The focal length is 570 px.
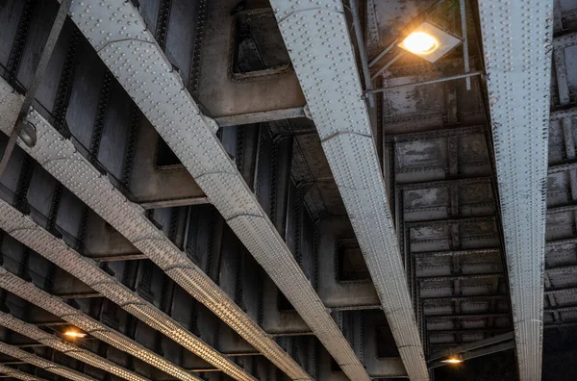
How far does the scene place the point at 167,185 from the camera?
762cm

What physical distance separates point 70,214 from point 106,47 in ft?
13.6

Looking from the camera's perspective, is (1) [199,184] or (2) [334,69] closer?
(2) [334,69]

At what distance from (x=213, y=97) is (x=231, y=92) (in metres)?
0.21

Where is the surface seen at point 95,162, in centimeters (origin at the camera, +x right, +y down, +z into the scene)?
(-230, -34, 684)

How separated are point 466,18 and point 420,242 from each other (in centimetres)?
705

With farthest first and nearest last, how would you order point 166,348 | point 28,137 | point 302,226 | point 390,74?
1. point 166,348
2. point 302,226
3. point 390,74
4. point 28,137

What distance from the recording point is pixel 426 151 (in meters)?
9.87

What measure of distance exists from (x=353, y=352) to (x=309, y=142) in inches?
258

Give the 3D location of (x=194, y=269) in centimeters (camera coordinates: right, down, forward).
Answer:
(-153, 129, 932)

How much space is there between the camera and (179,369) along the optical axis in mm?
15547

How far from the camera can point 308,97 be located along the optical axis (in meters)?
5.77

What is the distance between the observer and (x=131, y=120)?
757 cm

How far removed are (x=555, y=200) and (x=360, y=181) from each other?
5.82 meters

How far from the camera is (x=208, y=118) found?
6113 millimetres

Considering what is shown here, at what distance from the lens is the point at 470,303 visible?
1738cm

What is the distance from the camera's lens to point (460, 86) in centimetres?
836

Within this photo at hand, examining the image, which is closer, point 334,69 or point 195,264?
point 334,69

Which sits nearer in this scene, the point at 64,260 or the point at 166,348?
the point at 64,260

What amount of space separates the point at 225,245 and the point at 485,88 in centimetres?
592

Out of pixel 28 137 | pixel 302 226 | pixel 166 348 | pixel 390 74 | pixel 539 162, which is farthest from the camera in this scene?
pixel 166 348

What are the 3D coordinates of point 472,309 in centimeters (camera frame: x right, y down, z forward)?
(571, 368, 1773)

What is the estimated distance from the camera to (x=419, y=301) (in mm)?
15906
